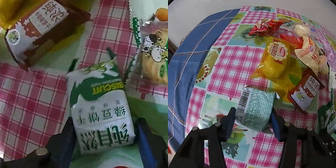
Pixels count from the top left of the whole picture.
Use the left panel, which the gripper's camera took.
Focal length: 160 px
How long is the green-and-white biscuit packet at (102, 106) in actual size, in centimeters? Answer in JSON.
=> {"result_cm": 6.0}
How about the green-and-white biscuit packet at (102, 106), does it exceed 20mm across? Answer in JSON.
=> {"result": true}
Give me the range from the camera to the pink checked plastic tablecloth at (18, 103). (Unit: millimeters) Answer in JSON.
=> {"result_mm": 140}
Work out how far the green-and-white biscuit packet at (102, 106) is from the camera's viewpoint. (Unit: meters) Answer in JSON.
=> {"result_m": 0.106}
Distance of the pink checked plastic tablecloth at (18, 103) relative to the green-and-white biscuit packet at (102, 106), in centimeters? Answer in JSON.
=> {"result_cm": 9.0}
